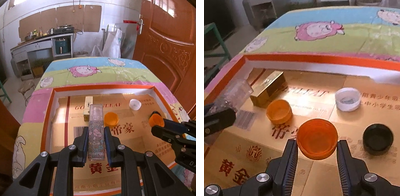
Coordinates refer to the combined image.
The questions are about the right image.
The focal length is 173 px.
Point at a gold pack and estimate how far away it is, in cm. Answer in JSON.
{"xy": [268, 92], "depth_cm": 23.0}
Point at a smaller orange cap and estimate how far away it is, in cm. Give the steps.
Location: (279, 110)
Opposite edges: (267, 117), (290, 106)
Size in pixels = √((290 - 267)² + (117 - 106)²) = 25 px
Physical size ≈ 3.1 cm
Depth = focal length · physical size / size in pixels = 173 · 3.1 / 25 = 21.5 cm
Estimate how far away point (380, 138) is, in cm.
15.5
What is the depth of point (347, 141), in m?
0.172
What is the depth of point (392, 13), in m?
0.395
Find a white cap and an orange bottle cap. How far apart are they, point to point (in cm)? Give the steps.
White cap: at (347, 99), depth ≈ 19.8 cm
Orange bottle cap: at (317, 138), depth ≈ 12.3 cm
Gap across the image ≈ 4.5 cm
Depth gap = 19.8 - 12.3 = 7.5 cm
Straight-line distance = √(gap across the image² + depth gap²) = √(4.5² + 7.5²) = 8.7 cm
